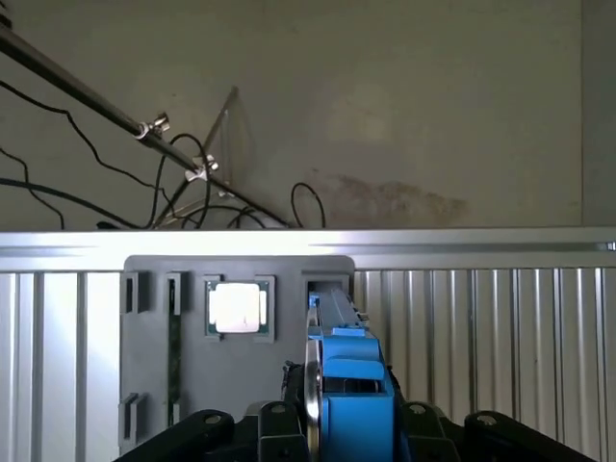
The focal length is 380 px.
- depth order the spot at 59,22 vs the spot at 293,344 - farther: The spot at 59,22.
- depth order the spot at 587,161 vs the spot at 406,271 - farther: The spot at 587,161.
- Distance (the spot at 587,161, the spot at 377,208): 68.8 cm.
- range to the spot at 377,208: 118.2 cm.
